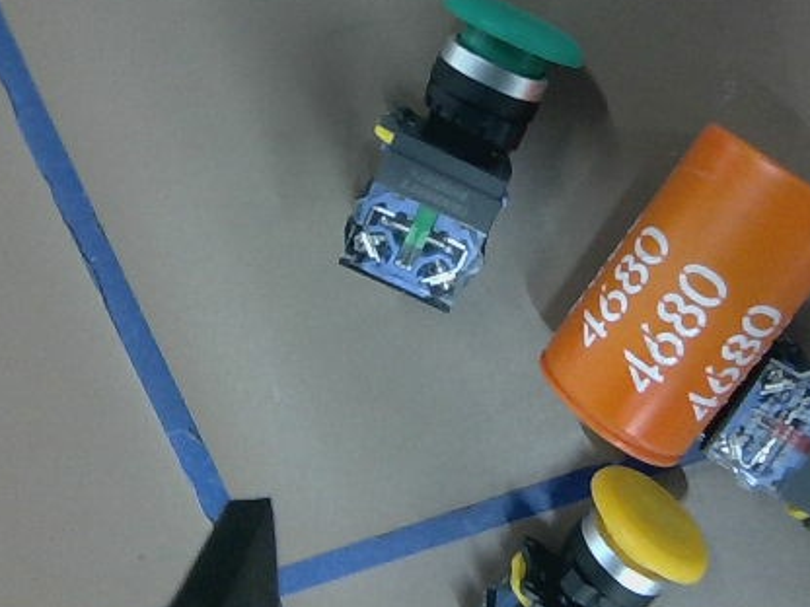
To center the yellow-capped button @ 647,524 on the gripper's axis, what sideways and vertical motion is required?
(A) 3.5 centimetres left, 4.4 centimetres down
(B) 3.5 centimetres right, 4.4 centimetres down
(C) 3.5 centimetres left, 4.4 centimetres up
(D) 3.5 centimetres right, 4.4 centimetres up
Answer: (B) 3.5 centimetres right, 4.4 centimetres down
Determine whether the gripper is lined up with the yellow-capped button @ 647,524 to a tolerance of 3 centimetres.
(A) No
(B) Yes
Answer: (A) No
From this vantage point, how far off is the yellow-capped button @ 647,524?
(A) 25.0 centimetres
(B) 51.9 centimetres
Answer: (A) 25.0 centimetres
